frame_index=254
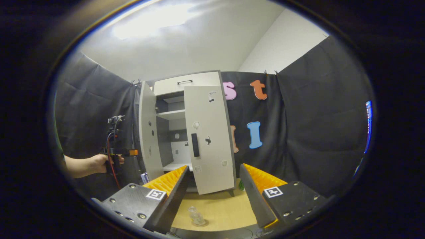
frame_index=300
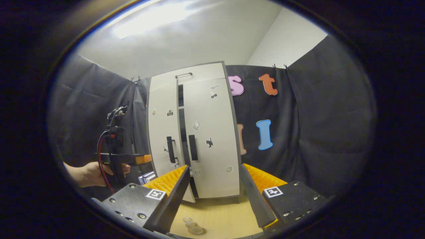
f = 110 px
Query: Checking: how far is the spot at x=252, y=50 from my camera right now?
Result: 1.93 m.
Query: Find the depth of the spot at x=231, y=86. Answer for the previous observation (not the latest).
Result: 1.12 m.
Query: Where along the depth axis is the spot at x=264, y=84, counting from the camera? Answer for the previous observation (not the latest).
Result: 1.16 m.
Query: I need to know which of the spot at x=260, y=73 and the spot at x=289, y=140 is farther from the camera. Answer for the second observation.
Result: The spot at x=260, y=73.
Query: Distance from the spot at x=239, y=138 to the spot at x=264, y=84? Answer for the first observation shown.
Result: 0.84 m.
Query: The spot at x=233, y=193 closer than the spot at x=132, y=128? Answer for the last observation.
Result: Yes.
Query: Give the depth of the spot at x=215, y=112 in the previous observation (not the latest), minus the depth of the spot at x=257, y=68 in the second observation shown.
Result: -0.33 m.
